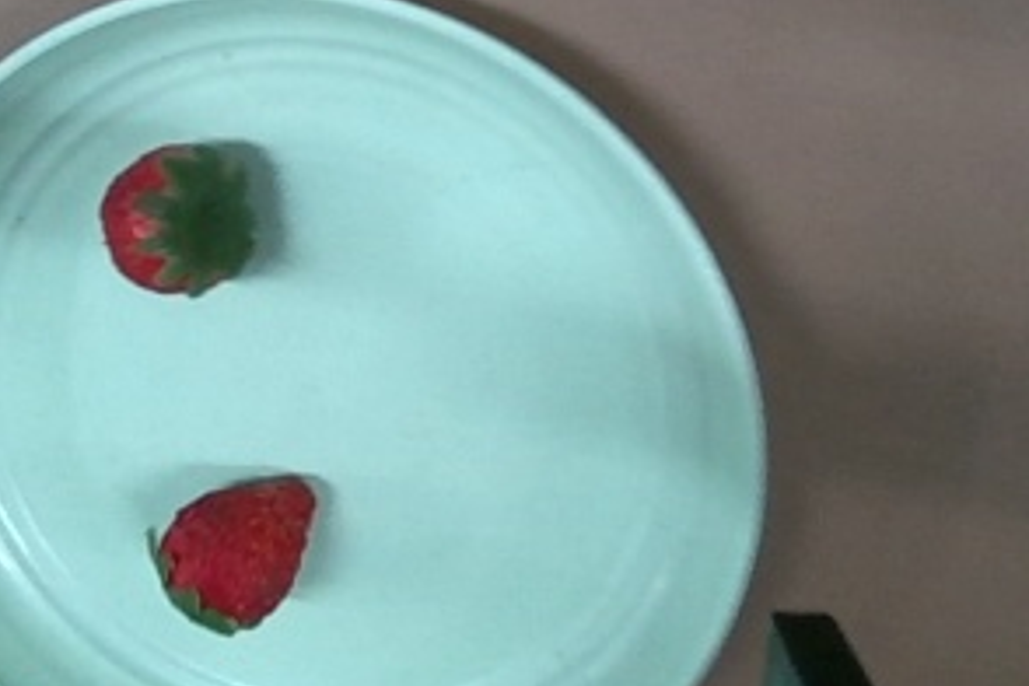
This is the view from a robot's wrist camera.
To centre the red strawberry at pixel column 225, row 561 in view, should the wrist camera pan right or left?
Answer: left
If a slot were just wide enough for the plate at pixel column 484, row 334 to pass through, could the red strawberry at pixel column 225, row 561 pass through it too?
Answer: yes
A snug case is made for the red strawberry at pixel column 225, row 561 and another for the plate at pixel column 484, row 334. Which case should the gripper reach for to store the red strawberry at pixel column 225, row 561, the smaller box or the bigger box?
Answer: the smaller box
